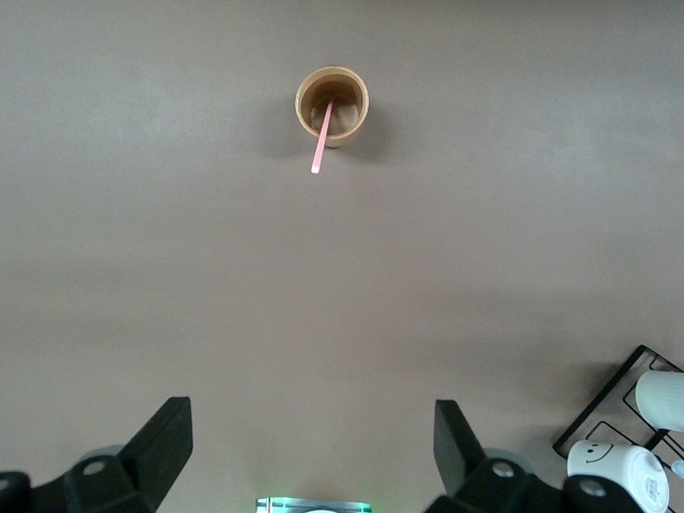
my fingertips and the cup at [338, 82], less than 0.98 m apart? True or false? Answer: True.
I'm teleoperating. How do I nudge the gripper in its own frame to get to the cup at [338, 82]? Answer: Right by 0.006 m, then up by 0.232 m, then forward by 0.367 m.
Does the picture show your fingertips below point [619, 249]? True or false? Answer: True.
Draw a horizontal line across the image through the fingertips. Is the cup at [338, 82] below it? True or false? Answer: False.
